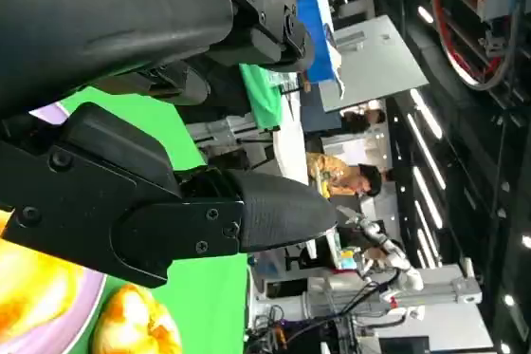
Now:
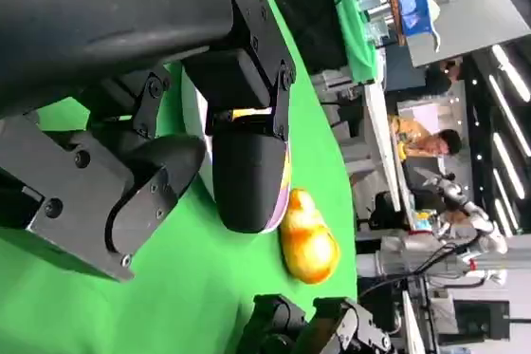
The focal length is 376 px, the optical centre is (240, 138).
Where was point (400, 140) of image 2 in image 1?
[324, 179]
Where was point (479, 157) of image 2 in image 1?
[403, 189]
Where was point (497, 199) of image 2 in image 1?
[419, 229]
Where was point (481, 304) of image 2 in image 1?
[404, 340]
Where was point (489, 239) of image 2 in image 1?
[407, 276]
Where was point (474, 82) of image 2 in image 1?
[395, 119]
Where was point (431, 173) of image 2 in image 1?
[353, 212]
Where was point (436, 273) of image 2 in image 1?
[361, 313]
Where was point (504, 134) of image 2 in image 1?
[423, 168]
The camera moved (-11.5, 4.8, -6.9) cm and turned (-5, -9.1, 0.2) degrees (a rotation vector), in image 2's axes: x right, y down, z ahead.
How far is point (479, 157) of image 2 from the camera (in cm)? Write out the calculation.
Same point in image 1: (403, 189)
Lens distortion: small
Without the rotation = (403, 189) rotated by (5, 9.1, -0.2) degrees = (478, 158)
Disparity in x = 478 - 479 = -1 px, too small to triangulate
Depth ~ 483.1 cm
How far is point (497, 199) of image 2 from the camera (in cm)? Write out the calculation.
Same point in image 1: (419, 229)
Lens distortion: small
Without the rotation = (419, 229) rotated by (5, 9.1, -0.2) degrees = (495, 201)
Disparity in x = 495 - 497 = -2 px, too small to triangulate
Depth ~ 466.5 cm
